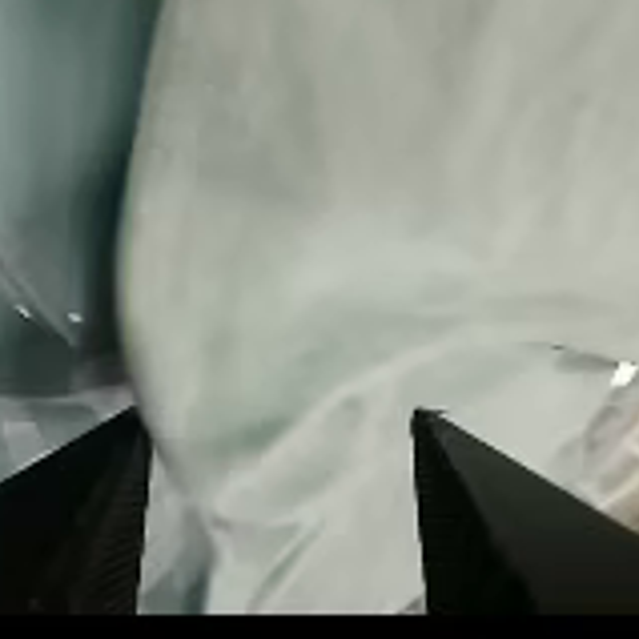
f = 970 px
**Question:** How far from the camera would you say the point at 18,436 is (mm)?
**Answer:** Maybe 173 millimetres.

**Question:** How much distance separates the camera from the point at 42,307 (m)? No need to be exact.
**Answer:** Roughly 0.16 metres.

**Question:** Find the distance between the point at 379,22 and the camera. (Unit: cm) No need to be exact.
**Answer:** It's 17 centimetres away.

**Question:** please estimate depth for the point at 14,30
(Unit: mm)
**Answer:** That's 122 millimetres.

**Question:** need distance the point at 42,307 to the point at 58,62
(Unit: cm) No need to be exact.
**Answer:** Straight line: 4 centimetres.

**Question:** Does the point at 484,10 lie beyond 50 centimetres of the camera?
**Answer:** No.

